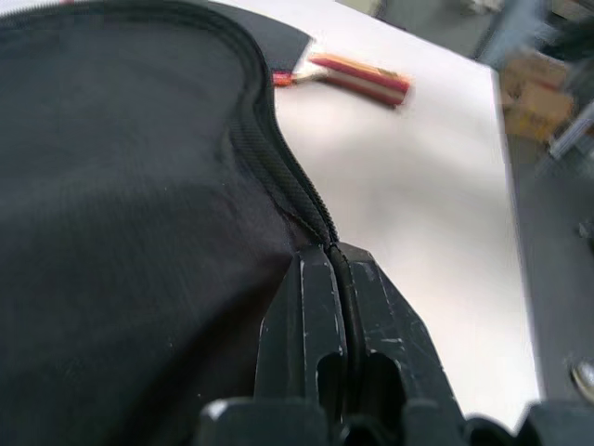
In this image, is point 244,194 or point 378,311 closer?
point 378,311

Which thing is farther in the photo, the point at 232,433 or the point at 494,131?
the point at 494,131

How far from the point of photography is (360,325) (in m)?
0.065

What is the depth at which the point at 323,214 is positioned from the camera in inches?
4.49

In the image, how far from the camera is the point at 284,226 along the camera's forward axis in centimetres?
11.2

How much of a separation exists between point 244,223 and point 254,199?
10mm

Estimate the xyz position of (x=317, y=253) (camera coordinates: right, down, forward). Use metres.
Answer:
(0.005, 0.007, 0.084)

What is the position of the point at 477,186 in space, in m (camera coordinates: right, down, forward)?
(0.161, -0.034, 0.324)

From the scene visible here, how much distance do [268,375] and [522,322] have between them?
0.215 meters

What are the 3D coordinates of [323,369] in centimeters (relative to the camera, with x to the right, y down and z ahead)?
(0.4, 2.3, 5.9)

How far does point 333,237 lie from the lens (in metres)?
0.110

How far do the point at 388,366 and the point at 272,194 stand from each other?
7.2 centimetres

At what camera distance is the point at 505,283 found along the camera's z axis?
239 mm

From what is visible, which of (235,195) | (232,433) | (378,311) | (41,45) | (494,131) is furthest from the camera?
(494,131)

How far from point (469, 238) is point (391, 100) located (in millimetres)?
180

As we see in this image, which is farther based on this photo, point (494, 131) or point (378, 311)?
point (494, 131)

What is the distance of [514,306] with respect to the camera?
0.742ft

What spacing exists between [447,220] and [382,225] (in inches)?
2.50

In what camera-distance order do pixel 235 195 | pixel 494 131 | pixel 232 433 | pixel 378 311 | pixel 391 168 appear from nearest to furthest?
pixel 232 433
pixel 378 311
pixel 235 195
pixel 391 168
pixel 494 131

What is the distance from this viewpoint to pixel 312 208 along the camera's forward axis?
114 millimetres

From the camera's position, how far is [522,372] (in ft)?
0.631

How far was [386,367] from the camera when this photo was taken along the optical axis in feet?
0.198

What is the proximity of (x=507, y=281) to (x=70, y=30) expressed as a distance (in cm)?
31.3
